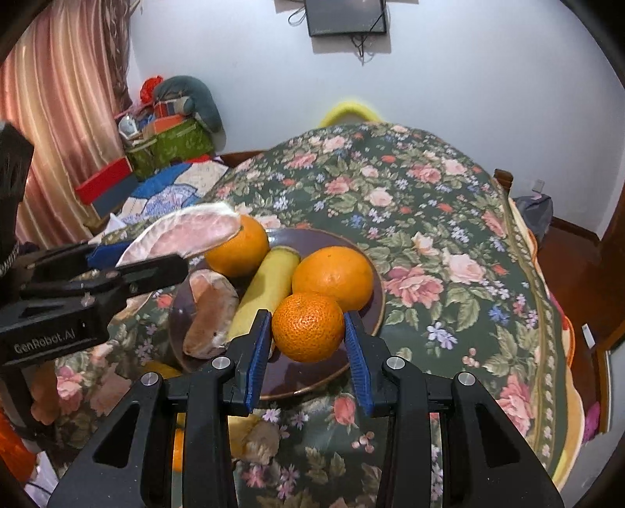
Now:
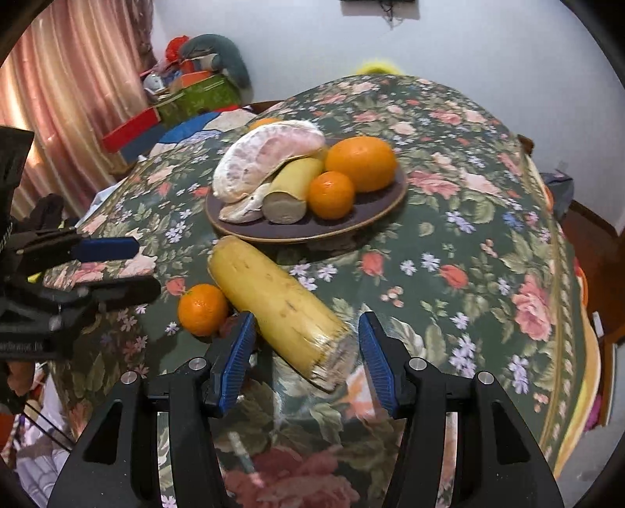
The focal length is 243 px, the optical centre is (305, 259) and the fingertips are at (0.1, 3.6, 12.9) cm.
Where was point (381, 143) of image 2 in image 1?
[355, 261]
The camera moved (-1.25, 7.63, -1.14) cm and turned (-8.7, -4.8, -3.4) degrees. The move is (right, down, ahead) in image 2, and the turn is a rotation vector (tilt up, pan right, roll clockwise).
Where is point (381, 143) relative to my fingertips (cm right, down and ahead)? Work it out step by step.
Match in image 1: (355, 261)
Lens distortion: too large to triangulate
Depth by eye ≈ 17.8 cm
Right of the camera ≈ 6.3 cm
Down from the camera ≈ -9.6 cm
Offset = (right, down, depth) - fingertips = (6.3, -9.6, 17.8) - (0.1, 3.6, 12.9) = (6.2, -13.2, 4.9) cm
Would closing now pinch that exact spot? no
